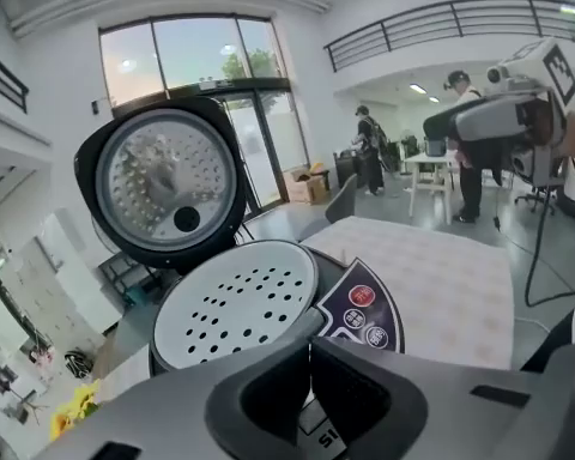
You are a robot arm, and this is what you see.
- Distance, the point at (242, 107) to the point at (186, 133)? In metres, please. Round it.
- 3.91 m
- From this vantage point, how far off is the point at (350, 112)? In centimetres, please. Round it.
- 476 cm
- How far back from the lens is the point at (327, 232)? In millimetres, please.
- 728 mm
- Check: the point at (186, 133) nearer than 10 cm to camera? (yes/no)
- No
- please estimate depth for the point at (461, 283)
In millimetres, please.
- 302 mm
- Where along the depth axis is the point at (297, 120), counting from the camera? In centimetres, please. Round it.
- 418 cm
